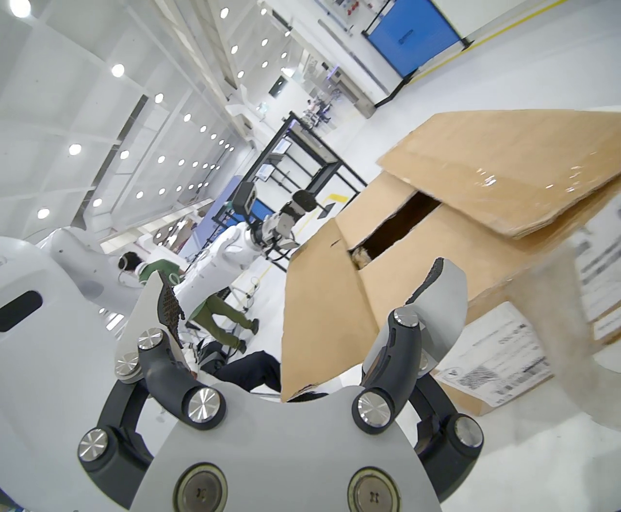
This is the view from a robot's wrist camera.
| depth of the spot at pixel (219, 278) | 2 ft. |
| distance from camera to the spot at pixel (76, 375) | 1 ft. |
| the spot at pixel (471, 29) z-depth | 8 ft. |
